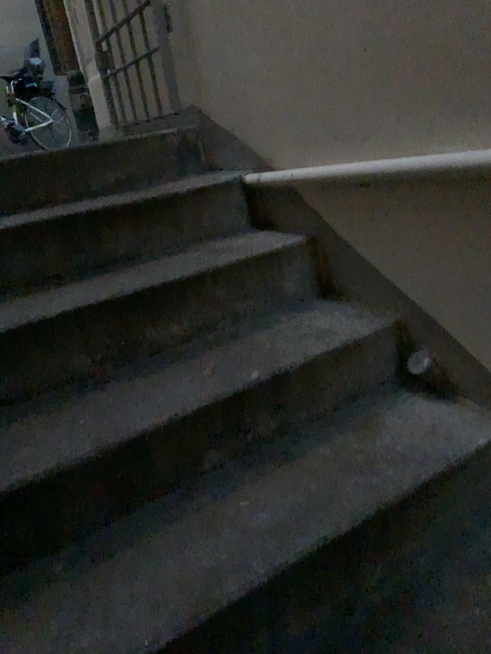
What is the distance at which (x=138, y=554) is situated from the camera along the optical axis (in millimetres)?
981

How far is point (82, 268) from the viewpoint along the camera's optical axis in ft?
5.10

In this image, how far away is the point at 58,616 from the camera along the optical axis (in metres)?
0.88

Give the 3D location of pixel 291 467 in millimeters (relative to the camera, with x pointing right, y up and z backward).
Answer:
(101, -315, -1156)

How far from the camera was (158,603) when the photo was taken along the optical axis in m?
0.88

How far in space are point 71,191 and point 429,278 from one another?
1.20m

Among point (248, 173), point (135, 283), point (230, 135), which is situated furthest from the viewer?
point (230, 135)

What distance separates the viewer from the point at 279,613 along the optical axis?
3.12 feet

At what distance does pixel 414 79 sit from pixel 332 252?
22.2 inches

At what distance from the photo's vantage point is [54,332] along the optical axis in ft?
4.15

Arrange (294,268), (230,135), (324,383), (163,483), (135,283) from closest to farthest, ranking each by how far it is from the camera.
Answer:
(163,483) < (324,383) < (135,283) < (294,268) < (230,135)

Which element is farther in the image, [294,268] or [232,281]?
[294,268]

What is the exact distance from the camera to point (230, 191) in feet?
5.85

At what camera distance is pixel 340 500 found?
3.41 ft

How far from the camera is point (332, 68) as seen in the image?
4.30 feet

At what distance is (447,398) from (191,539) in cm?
72

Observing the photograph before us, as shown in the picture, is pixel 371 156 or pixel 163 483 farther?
pixel 371 156

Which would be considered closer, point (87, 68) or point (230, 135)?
point (230, 135)

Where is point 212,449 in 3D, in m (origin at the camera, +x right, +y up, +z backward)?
(-0.07, -0.28, -1.18)

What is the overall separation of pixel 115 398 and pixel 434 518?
0.73 metres

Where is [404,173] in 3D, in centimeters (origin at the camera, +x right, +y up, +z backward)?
(34, 31, -116)

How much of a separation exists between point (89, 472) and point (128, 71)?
1.97m

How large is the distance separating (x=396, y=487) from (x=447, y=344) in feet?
1.33
